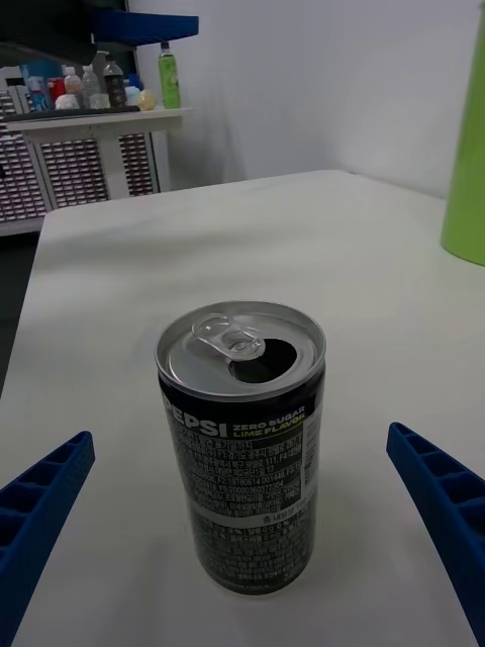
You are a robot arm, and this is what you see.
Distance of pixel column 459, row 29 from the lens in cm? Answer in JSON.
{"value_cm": 53.6}

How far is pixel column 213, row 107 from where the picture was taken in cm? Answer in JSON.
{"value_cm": 156.1}

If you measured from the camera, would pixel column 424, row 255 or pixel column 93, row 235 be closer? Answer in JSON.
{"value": "pixel column 424, row 255"}

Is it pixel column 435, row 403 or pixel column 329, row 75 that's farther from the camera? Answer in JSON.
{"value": "pixel column 329, row 75"}

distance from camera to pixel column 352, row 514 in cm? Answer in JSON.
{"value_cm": 18.0}

